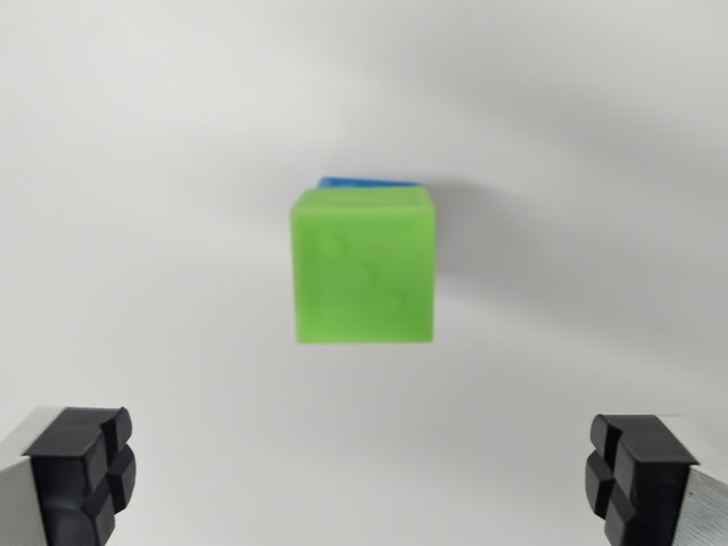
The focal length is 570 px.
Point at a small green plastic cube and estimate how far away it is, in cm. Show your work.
Position in the image: (362, 239)
Opposite edges: (294, 265), (434, 264)
Apparent span = sqrt((434 - 294)**2 + (265 - 264)**2) = 140 px
Actual span ~ 5.2 cm
Distance = focal length * actual span / apparent span = 570 * 5.2 / 140 = 21.2 cm
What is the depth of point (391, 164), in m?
0.308
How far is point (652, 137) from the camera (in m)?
0.305
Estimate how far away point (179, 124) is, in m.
0.302
